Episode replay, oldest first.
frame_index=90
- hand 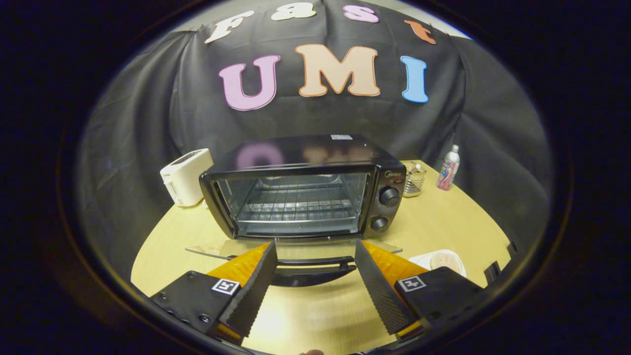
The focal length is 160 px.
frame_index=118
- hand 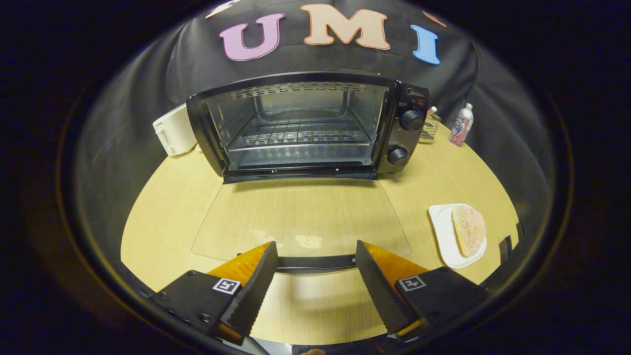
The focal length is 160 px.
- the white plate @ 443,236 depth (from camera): 18.7 cm.
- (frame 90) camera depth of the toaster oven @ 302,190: 44.0 cm.
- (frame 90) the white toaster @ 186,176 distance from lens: 37.9 cm.
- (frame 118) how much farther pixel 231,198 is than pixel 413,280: 19.1 cm.
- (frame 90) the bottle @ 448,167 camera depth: 45.8 cm.
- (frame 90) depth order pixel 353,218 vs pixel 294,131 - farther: Pixel 294,131.
